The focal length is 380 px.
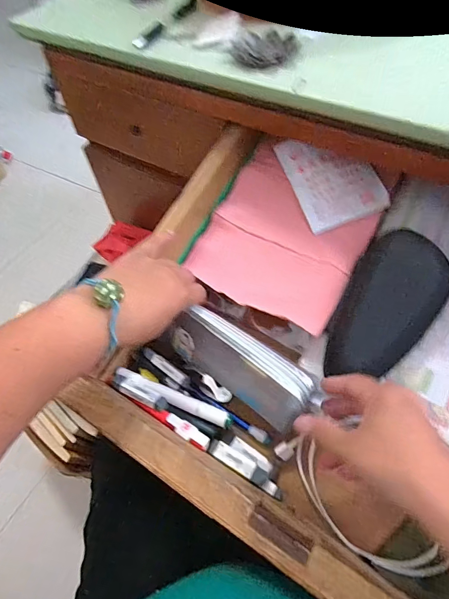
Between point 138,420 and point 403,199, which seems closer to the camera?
point 138,420

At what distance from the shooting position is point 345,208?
444 millimetres

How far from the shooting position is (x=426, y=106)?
0.589 meters

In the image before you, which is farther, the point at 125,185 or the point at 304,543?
the point at 125,185

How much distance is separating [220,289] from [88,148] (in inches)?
17.11

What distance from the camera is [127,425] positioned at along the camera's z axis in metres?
0.345

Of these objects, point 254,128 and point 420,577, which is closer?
point 420,577

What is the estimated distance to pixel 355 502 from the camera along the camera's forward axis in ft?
1.200

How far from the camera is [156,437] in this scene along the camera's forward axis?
0.338m

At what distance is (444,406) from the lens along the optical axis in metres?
0.377

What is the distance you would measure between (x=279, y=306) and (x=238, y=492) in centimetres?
19.7

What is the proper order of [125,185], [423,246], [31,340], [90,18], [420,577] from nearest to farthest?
1. [31,340]
2. [420,577]
3. [423,246]
4. [90,18]
5. [125,185]

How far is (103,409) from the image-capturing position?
0.355 meters

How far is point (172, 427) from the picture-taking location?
39.7 cm

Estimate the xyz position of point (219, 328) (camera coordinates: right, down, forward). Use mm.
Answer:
(-5, 29, 391)

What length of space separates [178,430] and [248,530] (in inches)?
5.02

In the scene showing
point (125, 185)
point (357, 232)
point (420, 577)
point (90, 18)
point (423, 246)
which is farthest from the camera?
point (125, 185)

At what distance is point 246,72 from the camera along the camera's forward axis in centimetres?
39.7

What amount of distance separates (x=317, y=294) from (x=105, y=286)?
0.773 ft

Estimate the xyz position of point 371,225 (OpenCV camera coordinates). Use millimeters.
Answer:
(170, -85, 435)

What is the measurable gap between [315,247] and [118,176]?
1.501 ft

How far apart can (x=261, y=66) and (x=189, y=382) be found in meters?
0.348

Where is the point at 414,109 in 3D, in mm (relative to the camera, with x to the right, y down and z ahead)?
(302, -302, 599)
